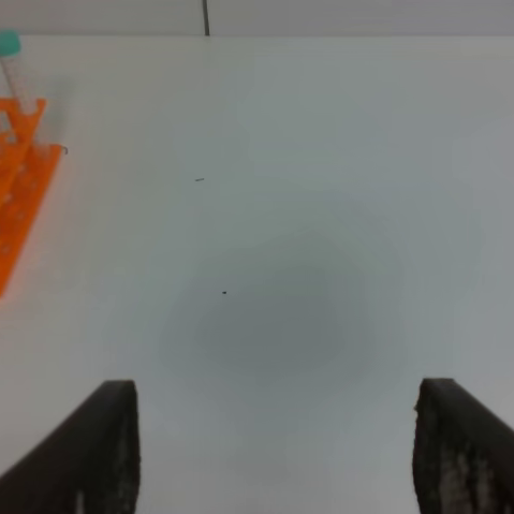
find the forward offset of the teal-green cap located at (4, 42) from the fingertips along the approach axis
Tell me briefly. About 40.4cm along the axis.
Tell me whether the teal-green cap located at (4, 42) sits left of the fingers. Yes
